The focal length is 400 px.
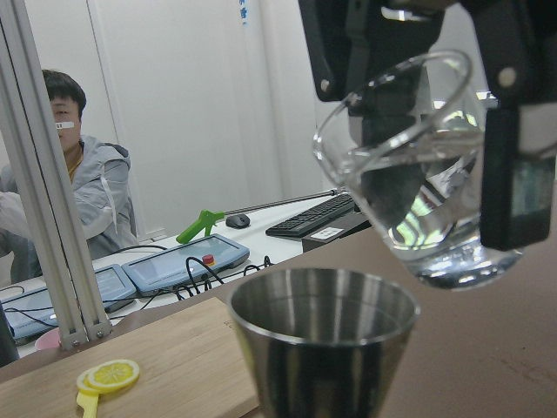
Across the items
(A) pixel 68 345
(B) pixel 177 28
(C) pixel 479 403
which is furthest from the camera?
(B) pixel 177 28

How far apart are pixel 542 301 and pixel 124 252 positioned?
1.124 m

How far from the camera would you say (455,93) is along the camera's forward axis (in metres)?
0.123

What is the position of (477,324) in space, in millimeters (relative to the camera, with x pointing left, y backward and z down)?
(-259, -527, 148)

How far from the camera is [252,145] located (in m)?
2.868

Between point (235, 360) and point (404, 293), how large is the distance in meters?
0.335

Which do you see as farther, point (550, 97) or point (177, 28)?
point (177, 28)

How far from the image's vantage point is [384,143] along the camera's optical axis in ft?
0.445

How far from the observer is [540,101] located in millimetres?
110

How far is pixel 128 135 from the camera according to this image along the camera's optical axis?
2503mm

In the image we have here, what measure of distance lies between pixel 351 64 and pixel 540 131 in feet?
0.238

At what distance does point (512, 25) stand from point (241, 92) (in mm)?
2822

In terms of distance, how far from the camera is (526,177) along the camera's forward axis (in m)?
0.117

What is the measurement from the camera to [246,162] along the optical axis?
9.708ft

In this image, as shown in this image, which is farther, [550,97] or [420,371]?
[420,371]

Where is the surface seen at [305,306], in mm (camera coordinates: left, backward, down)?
(-13, -203, 47)

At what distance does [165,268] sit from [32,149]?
1.926 feet

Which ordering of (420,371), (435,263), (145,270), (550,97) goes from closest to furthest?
1. (550,97)
2. (435,263)
3. (420,371)
4. (145,270)

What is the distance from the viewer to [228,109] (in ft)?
9.357

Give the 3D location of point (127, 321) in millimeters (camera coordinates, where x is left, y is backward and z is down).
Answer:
(239, -638, 174)

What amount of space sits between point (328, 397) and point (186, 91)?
2.698 m

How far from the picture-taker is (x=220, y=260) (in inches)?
41.47

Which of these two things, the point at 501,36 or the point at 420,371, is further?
the point at 420,371
